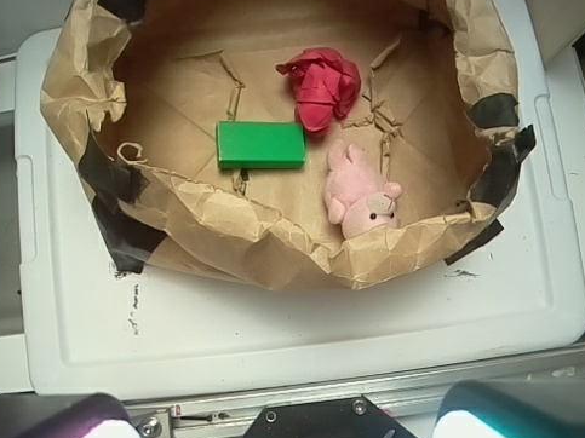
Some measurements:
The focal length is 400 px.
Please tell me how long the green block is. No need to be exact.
approx. 6 centimetres
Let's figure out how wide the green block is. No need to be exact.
approx. 3 centimetres
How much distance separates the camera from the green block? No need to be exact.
approx. 29 centimetres
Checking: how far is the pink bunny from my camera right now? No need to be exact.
approx. 27 centimetres
